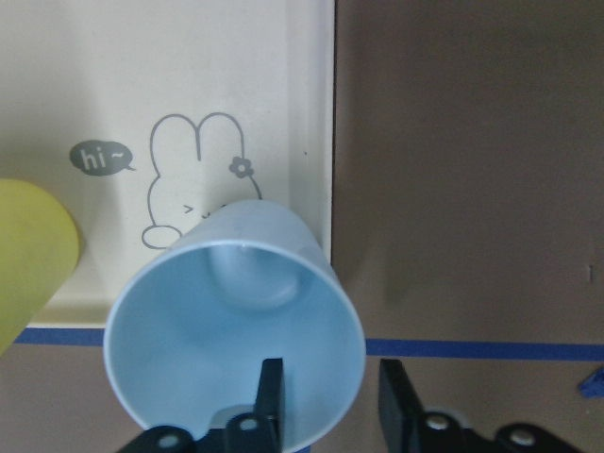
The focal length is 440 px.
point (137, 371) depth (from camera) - 142 mm
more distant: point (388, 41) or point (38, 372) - point (38, 372)
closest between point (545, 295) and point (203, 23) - point (203, 23)
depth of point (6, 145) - 195 mm
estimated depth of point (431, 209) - 203 mm
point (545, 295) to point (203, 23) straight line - 202 mm
